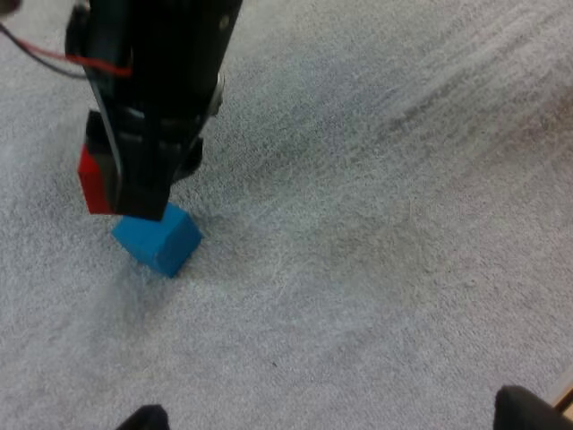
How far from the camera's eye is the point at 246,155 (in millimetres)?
332

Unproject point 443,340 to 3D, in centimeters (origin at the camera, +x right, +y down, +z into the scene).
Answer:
(7.3, 5.8, 27.3)

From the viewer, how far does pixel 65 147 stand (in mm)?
339

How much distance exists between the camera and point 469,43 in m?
0.363

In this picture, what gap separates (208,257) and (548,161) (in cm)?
20.3

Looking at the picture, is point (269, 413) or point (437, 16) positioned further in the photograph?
point (437, 16)

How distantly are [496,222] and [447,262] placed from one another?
0.037m

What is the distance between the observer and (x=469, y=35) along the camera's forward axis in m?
0.366

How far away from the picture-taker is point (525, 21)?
14.50 inches

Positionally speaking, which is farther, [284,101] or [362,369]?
[284,101]

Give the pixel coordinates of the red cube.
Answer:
(92, 184)

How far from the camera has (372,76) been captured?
355 millimetres

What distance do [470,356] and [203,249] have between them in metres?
0.151

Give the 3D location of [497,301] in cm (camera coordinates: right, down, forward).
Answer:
(10.2, 3.9, 28.1)

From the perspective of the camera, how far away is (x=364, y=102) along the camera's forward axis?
13.63 inches

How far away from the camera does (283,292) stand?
0.291m

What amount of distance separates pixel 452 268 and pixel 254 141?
13.9cm

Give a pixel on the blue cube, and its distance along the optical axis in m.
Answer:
(159, 237), 0.278 m
